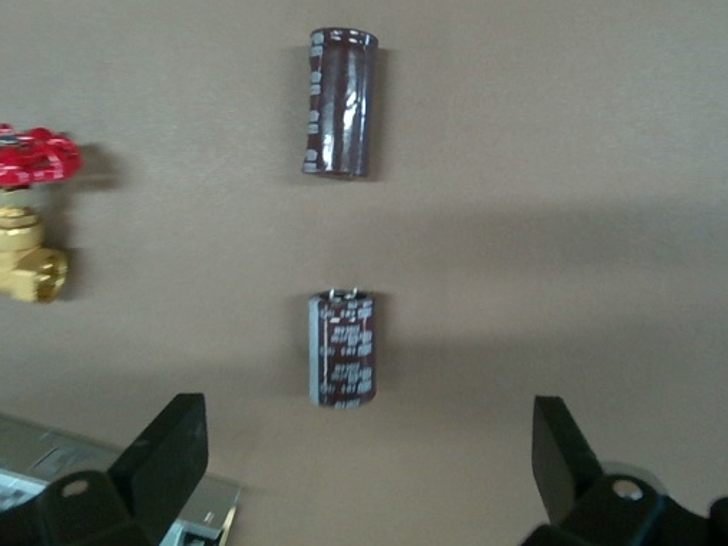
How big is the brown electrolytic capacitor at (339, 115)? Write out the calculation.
True size ≈ 6.1 cm
Edge pixels: (335, 177), (345, 29)
Size in pixels = √((345 - 335)² + (177 - 29)²) = 148 px
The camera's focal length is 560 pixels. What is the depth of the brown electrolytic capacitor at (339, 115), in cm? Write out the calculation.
Distance from the camera = focal length × true size / size in pixels = 560 × 6.1 / 148 = 23.1 cm
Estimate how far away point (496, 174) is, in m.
0.263
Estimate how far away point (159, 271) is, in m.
0.258
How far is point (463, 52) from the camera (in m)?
0.260
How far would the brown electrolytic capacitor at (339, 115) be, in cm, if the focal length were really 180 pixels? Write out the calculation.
Distance from the camera = focal length × true size / size in pixels = 180 × 6.1 / 148 = 7.4 cm
